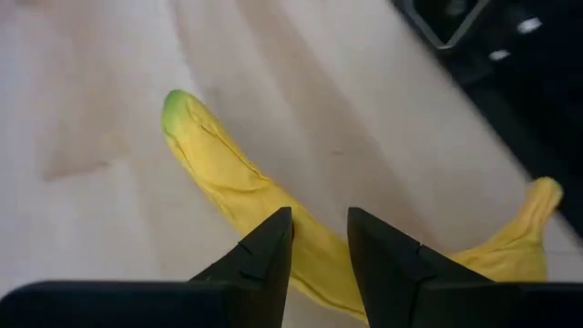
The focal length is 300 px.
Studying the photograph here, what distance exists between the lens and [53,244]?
0.433ft

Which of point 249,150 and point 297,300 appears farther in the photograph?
point 249,150

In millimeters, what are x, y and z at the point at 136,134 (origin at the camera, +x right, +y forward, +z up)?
(-82, 152, 17)

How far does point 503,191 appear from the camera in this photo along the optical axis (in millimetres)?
145

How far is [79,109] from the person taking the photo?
6.16 inches

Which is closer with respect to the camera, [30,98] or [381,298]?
[381,298]

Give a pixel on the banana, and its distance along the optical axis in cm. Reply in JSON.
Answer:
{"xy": [219, 169], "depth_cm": 12.4}

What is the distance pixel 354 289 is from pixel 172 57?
0.155 metres

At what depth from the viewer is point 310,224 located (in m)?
0.118

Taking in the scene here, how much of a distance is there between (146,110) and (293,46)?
90 mm

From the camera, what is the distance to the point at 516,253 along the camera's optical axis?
0.381 feet

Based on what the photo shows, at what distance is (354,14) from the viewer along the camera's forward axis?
0.184 m

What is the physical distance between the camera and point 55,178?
0.468 feet

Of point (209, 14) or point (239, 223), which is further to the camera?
point (209, 14)

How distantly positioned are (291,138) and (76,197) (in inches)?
4.24

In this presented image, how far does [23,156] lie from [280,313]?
155mm

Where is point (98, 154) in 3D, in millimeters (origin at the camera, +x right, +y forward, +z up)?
(-99, 148, 6)

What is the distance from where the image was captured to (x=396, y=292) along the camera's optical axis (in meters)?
0.068
